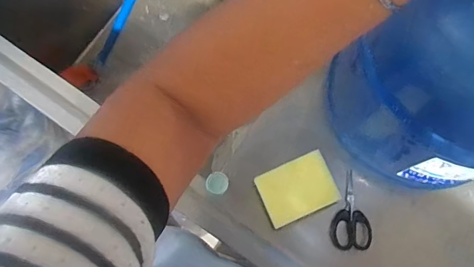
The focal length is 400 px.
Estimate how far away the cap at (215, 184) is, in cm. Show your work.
Endpoints: (205, 183), (228, 183)
Physical size ≈ 3.4 cm
Size in the image = 228 - 205 = 23 px
Distance = focal length * physical size / size in the image = 400 * 3.4 / 23 = 59.1 cm
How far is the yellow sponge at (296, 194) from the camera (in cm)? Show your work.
Endpoints: (263, 204), (331, 174)
Physical size ≈ 10.5 cm
Size in the image = sqrt((331 - 263)^2 + (204 - 174)^2) = 74 px
Distance = focal length * physical size / size in the image = 400 * 10.5 / 74 = 56.8 cm
